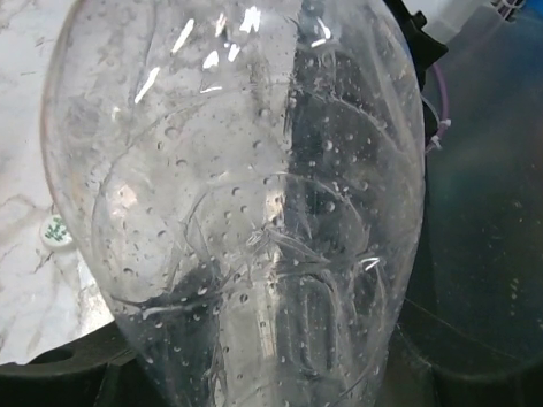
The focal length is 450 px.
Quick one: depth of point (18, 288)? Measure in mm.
357
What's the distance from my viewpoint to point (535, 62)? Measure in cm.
64.8
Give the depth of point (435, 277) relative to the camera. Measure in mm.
444
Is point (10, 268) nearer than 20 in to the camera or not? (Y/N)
Y
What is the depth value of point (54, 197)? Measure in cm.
38.9
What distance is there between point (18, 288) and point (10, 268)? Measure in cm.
1.8
